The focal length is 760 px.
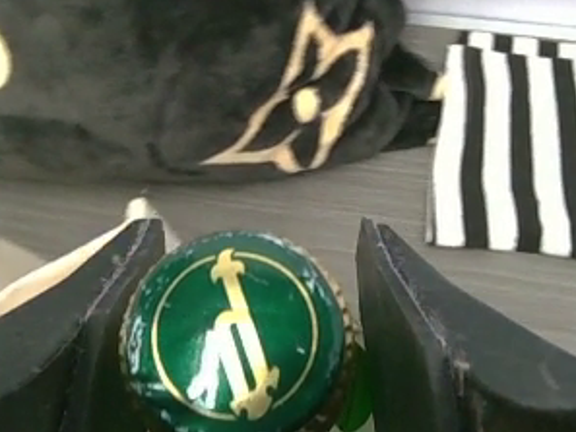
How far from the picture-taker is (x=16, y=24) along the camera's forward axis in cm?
44.1

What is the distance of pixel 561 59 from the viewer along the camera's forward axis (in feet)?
2.086

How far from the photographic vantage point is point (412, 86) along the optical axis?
605mm

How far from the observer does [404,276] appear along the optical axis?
11.6 cm

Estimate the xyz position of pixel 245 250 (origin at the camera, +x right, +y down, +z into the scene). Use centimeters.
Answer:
(-0.6, 0.5, 11.4)

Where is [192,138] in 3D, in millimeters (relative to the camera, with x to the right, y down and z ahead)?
(-64, -52, 507)

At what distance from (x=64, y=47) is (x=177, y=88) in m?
0.073

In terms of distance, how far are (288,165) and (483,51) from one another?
20.8 centimetres

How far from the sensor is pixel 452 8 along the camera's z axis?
67.5 cm

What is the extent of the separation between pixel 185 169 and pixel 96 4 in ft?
0.488

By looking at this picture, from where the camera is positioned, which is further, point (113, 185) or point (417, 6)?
point (417, 6)

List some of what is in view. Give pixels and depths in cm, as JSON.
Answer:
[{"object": "held bottle", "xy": [237, 351], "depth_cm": 10.3}]

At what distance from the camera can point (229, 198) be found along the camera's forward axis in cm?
61.3

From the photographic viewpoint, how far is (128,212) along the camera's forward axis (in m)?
0.619

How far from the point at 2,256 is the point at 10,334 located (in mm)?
300

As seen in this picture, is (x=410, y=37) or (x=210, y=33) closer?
(x=210, y=33)

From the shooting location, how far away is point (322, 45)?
20.17 inches

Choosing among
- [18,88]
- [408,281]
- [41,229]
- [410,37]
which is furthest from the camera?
[410,37]
